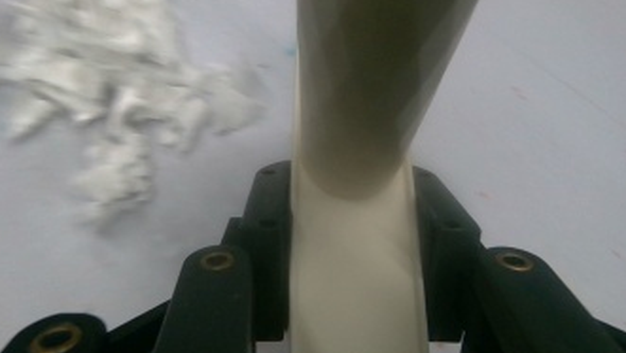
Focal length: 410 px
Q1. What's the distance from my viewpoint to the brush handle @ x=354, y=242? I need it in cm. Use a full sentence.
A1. As far as I can tell, the brush handle @ x=354, y=242 is 8.7 cm from the camera.

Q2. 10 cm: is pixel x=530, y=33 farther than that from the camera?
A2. yes

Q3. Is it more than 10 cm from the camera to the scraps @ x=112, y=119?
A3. yes

